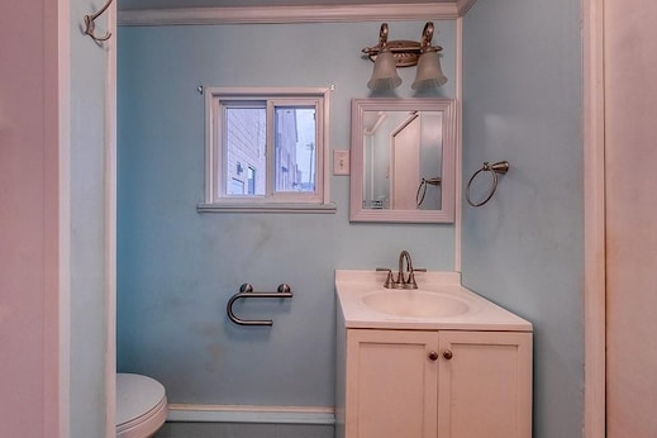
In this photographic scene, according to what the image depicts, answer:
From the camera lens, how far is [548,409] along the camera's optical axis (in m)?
1.00

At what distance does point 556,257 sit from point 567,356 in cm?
27

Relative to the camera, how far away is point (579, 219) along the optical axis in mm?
881

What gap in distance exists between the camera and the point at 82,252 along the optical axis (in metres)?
0.57

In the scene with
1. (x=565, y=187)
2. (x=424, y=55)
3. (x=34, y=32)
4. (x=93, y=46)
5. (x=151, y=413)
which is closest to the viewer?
(x=34, y=32)

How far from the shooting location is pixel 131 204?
1.48 meters

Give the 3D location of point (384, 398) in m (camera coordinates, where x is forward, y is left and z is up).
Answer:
(0.99, -0.17, -0.56)

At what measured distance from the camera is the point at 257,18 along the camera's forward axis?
145cm

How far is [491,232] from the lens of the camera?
1316 millimetres

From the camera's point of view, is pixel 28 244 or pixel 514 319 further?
pixel 514 319

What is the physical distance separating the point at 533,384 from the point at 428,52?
4.42 ft

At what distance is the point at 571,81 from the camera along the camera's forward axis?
2.91 ft

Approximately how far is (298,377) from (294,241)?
27.1 inches

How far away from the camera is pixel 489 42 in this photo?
1.29 meters

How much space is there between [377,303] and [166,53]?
160cm

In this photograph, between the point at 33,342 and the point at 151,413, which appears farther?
the point at 151,413

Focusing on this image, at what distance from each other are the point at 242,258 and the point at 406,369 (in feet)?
2.97

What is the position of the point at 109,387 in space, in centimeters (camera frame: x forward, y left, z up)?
(66, 50, -38)

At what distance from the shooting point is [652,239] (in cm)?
73

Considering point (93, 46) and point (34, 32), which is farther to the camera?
point (93, 46)

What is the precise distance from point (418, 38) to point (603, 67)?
898mm

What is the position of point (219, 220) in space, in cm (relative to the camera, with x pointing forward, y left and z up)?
(151, 57, -1)

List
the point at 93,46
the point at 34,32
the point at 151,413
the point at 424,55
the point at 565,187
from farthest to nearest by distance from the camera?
1. the point at 424,55
2. the point at 151,413
3. the point at 565,187
4. the point at 93,46
5. the point at 34,32
